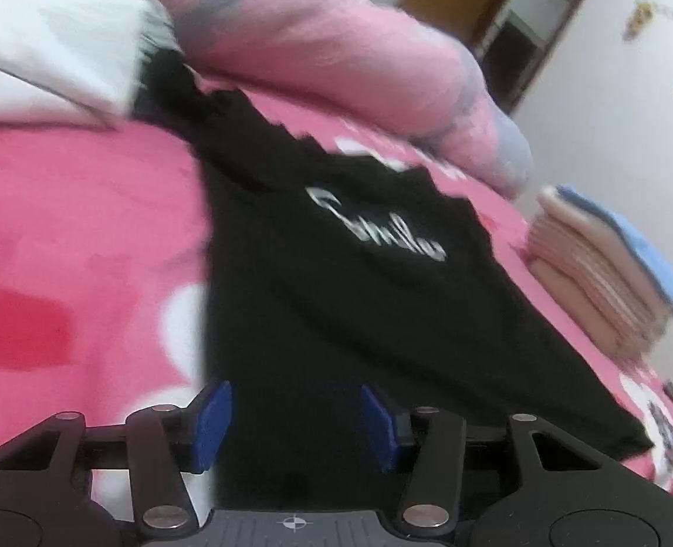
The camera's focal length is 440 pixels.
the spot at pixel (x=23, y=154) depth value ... 243 millimeters.
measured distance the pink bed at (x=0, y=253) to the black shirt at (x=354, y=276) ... 241 millimeters.
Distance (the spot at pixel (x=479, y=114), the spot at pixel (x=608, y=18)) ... 1461 millimeters.
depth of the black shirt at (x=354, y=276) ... 334 millimeters.
